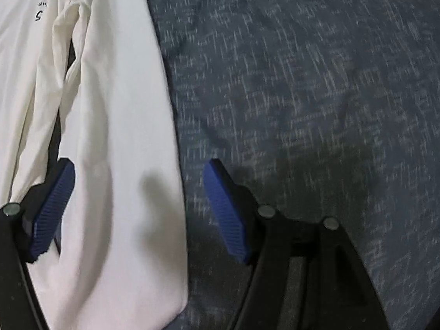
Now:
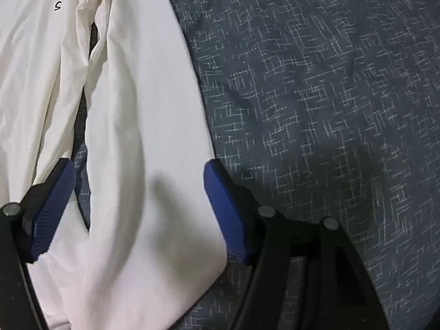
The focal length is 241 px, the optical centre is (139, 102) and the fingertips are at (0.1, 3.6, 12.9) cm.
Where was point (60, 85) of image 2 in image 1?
[34, 107]
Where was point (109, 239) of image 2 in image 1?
[76, 265]
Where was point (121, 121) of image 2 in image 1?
[90, 157]
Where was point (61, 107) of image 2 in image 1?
[34, 131]
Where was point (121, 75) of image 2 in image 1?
[92, 105]
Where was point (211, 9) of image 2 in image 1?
[196, 29]
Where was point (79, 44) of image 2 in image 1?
[54, 63]
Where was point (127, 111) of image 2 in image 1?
[96, 146]
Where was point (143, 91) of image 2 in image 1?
[115, 124]
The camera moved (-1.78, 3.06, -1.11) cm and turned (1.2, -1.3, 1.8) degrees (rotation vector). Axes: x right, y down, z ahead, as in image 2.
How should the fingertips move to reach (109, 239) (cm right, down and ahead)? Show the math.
Same point in image 1: (76, 265)
Lens distortion: too large to triangulate
Estimated depth ≈ 15.4 cm
Right of the camera ≈ -2.2 cm
Down from the camera ≈ 10.0 cm
From the fingertips = (right, down, depth) − fingertips = (-2.2, 10.0, 15.4) − (0.1, 3.6, 12.9) = (-2.3, 6.4, 2.5) cm
Between the fingers? no
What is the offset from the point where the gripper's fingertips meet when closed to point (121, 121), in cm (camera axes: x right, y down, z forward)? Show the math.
Same point in image 1: (90, 157)
Lens distortion: small
Without the rotation = (90, 157) rotated by (-1.2, 1.3, -1.8) degrees = (97, 164)
Disparity in y = 164 − 121 = 43 px
Pixels from centre = 164 − 102 = 62 px
Depth = (focal length × move down − pixels from centre × move ahead) / disparity = (241 × 3.06 − 62 × (-1.11)) / 43 = (737.46 − (-68.82)) / 43 = 806.28 / 43 = 18.8 cm
Right of the camera = (x − centre x) × depth / focal length = (121 − 139) × 18.8 / 241 = -1.4 cm
Down from the camera = (y − centre y) × depth / focal length = (121 − 102) × 18.8 / 241 = 1.5 cm
From the fingertips = (right, down, depth) − fingertips = (-1.4, 1.5, 18.8) − (0.1, 3.6, 12.9) = (-1.5, -2.1, 5.9) cm
Between the fingers? no
